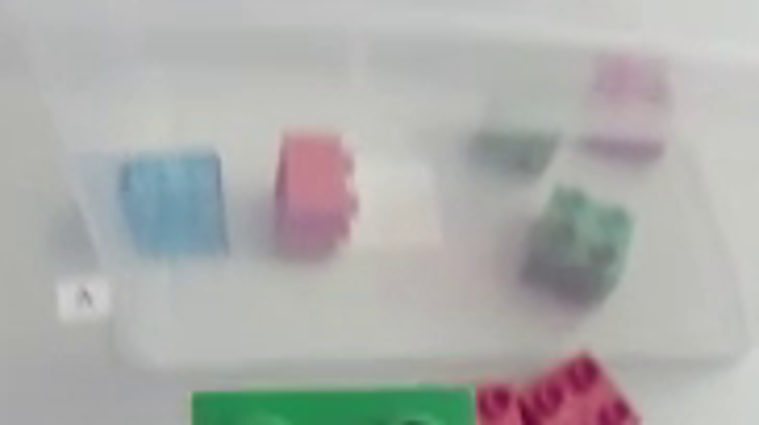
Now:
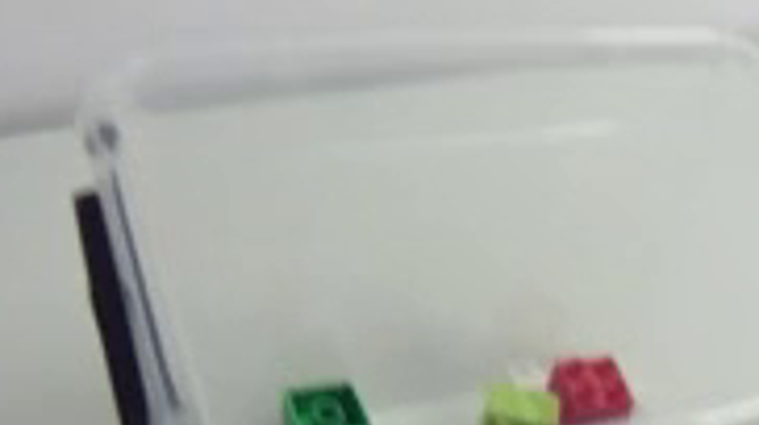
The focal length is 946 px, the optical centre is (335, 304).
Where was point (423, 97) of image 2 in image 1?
out of view
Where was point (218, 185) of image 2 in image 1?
out of view
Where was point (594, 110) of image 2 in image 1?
out of view
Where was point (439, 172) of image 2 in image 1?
out of view
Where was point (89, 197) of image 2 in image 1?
out of view
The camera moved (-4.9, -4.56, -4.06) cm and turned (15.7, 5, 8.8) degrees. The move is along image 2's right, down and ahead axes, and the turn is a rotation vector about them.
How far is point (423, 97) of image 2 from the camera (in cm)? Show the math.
Same point in image 1: out of view, so can't triangulate
Estimated depth ≈ 32.8 cm
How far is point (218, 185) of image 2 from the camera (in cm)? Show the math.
Same point in image 1: out of view, so can't triangulate
Estimated depth ≈ 32.6 cm
